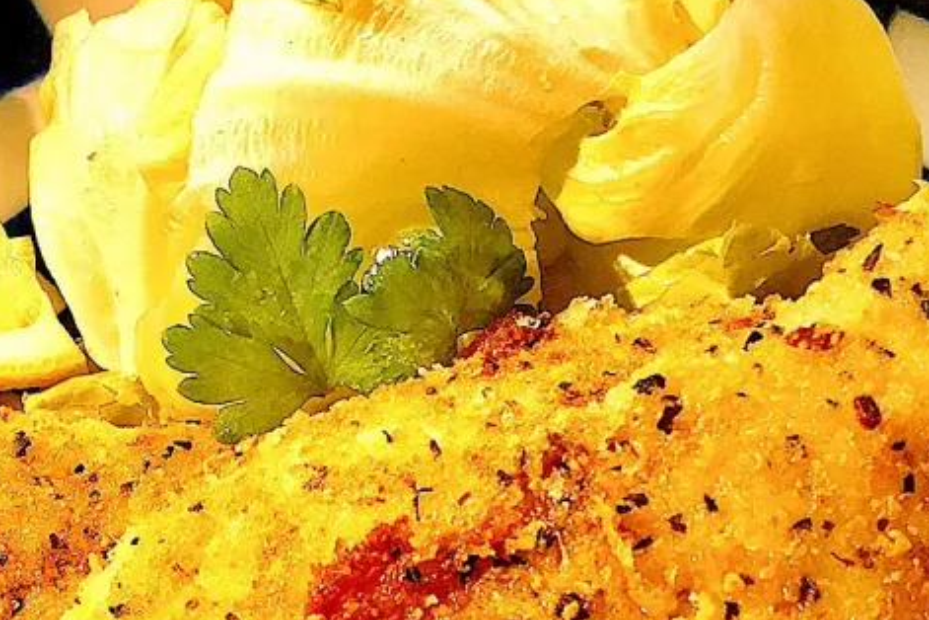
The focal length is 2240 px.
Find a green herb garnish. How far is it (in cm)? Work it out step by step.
Location: (330, 301)
Edge pixels: (164, 340), (523, 257)
Size in pixels = sqrt((523 - 164)^2 + (340 - 257)^2) = 368 px
Actual size ≈ 4.3 cm
Distance from the camera = focal length * actual size / size in pixels = 2240 * 4.3 / 368 = 26.2 cm
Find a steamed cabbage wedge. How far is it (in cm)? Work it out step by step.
Location: (466, 58)
Edge pixels: (48, 81), (884, 50)
Size in pixels = sqrt((884 - 48)^2 + (81 - 50)^2) = 837 px
Actual size ≈ 10.1 cm
Distance from the camera = focal length * actual size / size in pixels = 2240 * 10.1 / 837 = 27.0 cm
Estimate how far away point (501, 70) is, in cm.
26.6
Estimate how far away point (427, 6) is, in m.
0.27
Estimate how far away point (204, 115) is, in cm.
27.5
